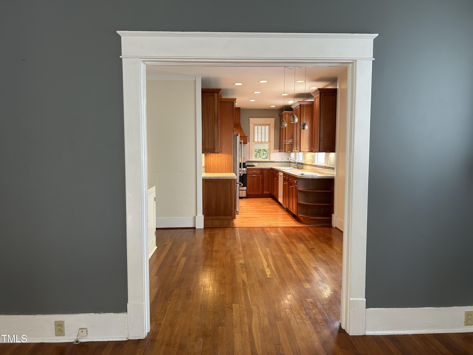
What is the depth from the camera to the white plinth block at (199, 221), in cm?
634.7
